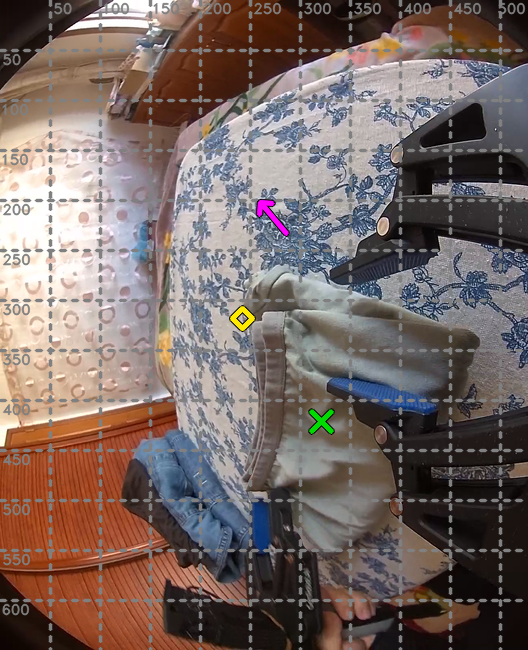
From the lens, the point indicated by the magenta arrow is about 19.1 cm away.
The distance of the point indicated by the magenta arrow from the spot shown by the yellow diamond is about 10.7 cm.
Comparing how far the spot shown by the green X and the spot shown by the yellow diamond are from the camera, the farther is the spot shown by the yellow diamond.
